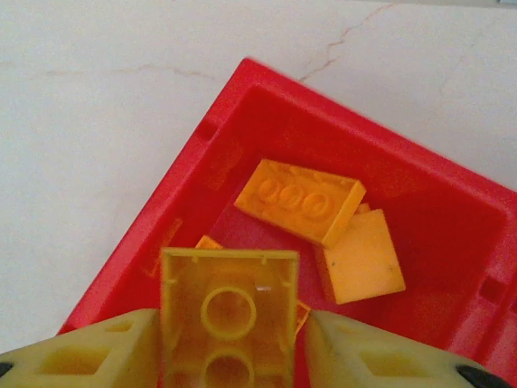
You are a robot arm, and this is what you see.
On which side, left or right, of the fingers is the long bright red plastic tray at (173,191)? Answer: Left
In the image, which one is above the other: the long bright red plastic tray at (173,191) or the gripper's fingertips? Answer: The long bright red plastic tray at (173,191)
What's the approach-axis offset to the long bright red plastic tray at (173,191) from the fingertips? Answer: 4.9 centimeters
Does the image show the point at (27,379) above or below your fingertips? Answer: Below
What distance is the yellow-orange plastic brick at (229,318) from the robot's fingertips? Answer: 0.8 centimeters
